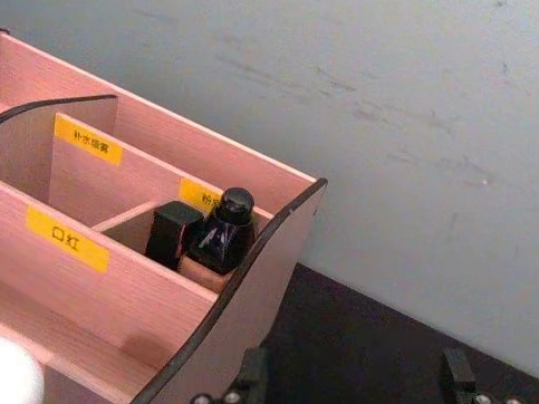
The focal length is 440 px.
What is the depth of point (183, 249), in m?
0.225
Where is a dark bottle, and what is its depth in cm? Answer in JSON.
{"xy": [227, 236], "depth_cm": 21.8}
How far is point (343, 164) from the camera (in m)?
0.415
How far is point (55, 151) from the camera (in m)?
0.277
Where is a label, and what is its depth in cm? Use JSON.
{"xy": [80, 247], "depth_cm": 21.6}
